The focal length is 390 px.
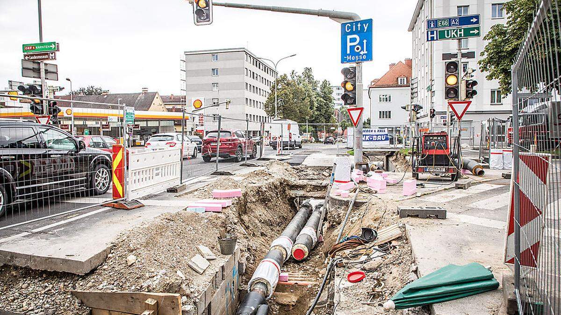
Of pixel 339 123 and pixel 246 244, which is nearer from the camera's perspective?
pixel 246 244

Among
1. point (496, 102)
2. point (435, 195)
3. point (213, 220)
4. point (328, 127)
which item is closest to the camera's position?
point (213, 220)

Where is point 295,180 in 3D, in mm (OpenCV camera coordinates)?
(600, 905, 15320)

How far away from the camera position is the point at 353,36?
11.0m

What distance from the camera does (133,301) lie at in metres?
4.83

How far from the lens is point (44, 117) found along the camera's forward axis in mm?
13156

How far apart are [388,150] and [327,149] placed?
12.1 m

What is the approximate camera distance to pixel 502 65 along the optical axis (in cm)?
2217

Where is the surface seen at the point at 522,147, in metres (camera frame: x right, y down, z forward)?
(2.01, -0.09, 3.22)

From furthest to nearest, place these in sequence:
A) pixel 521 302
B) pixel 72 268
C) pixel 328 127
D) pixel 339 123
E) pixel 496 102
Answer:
pixel 328 127
pixel 496 102
pixel 339 123
pixel 72 268
pixel 521 302

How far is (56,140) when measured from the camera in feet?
26.1

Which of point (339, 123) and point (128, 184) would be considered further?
point (339, 123)

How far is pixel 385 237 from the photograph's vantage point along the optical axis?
21.0 ft

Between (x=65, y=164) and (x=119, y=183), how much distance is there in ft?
3.65

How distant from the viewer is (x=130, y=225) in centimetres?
678

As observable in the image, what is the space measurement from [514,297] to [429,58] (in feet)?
132

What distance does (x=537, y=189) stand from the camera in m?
2.66

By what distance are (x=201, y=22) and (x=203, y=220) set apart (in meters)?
6.08

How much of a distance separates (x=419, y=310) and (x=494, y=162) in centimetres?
1380

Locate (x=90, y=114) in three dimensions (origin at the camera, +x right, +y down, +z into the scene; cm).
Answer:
(-544, -124, 1109)

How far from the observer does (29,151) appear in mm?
7098

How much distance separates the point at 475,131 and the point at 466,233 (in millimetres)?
28683

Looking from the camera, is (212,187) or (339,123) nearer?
(212,187)
